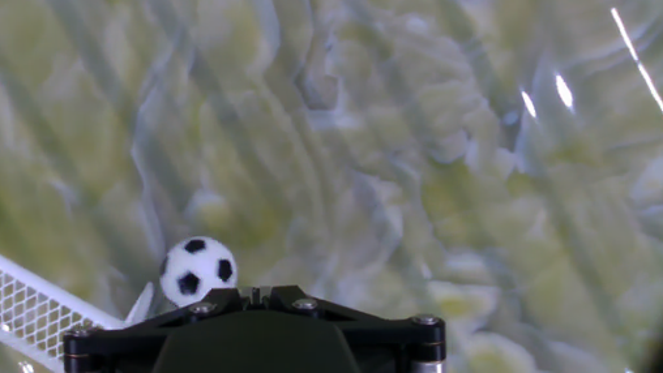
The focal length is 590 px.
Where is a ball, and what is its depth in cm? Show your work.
Pixel: (199, 262)
Opposite edges: (160, 282), (231, 255)
Span in pixels = √((231 - 160)² + (282 - 255)²) = 76 px
Actual span ≈ 3.6 cm
Distance from the camera = focal length · actual span / span in pixels = 590 · 3.6 / 76 = 27.9 cm
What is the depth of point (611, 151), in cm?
29.7
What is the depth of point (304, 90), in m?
0.288
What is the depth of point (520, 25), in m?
0.286
